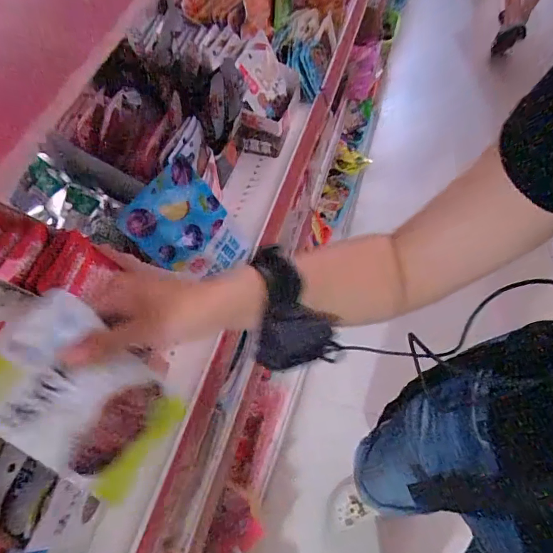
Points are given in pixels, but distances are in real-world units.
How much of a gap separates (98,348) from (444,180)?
2016 mm

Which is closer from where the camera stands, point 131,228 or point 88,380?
point 88,380

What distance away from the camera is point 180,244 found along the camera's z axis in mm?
502

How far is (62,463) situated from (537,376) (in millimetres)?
399

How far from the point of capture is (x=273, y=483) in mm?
1145

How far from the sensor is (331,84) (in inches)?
30.17

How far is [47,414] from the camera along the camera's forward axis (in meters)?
0.263

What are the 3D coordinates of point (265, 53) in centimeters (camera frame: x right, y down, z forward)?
(-1.7, -33.0, 62.8)

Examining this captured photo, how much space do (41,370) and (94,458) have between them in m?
0.077

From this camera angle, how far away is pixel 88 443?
0.929 ft

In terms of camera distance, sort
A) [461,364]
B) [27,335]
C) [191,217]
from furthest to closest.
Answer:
[191,217] → [461,364] → [27,335]

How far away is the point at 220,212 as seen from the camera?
539mm

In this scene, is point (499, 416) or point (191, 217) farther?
point (191, 217)

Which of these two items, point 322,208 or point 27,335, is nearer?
point 27,335

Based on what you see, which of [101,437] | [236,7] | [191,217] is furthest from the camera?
[236,7]

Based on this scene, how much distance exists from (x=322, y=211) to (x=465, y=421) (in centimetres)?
98.4

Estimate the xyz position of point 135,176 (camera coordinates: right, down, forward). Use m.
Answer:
(-0.180, -0.127, 0.533)

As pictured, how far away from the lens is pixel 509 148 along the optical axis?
32.0 centimetres

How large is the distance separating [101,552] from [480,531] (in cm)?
37.5

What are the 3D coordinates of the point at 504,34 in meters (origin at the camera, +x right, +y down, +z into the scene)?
(0.916, -0.977, 1.764)

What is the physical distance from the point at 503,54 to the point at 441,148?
0.424 meters

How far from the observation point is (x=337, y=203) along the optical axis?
4.516ft

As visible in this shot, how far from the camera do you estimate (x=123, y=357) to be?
11.38 inches
